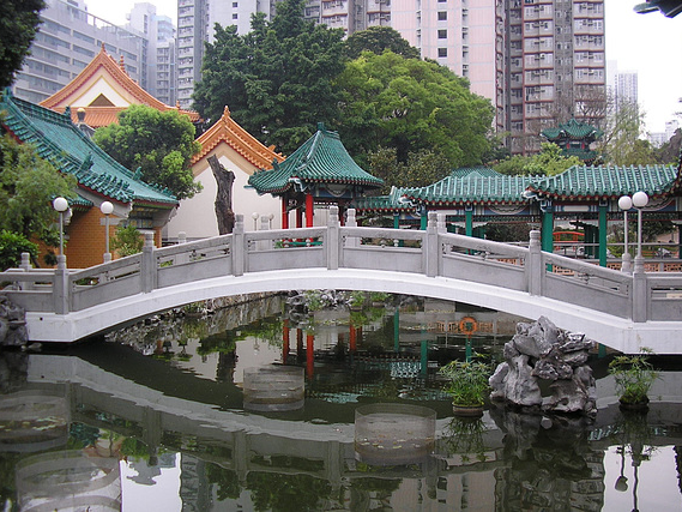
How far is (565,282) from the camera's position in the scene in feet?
36.8

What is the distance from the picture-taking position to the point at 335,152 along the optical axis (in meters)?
23.3

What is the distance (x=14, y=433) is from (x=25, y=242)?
24.4 ft

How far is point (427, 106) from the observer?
39.1 meters

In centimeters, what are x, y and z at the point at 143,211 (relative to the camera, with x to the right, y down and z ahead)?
(-622, -140, 2336)

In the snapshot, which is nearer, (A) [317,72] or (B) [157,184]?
(B) [157,184]

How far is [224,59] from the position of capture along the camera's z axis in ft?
122

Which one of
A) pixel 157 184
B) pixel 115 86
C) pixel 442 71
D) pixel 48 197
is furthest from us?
pixel 442 71

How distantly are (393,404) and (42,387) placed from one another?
5.25 meters

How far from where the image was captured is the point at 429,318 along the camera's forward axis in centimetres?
1894

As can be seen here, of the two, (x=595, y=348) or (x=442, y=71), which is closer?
(x=595, y=348)

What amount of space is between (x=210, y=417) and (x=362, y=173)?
547 inches

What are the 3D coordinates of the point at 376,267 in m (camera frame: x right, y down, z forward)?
(0.60, 0.20, 12.20)

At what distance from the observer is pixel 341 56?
36.2 meters

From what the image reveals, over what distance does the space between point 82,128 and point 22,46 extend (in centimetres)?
1437

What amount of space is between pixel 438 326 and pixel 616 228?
66.9ft

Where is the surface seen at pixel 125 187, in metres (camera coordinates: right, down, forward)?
(-5.55, -1.76, 19.13)

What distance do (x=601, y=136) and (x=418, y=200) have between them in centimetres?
2535

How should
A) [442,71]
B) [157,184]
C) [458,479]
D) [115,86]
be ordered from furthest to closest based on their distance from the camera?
[442,71] → [115,86] → [157,184] → [458,479]

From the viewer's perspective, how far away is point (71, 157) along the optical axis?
18.4 meters

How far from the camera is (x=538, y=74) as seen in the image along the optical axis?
209ft

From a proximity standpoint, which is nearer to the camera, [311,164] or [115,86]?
[311,164]

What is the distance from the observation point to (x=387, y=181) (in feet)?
103
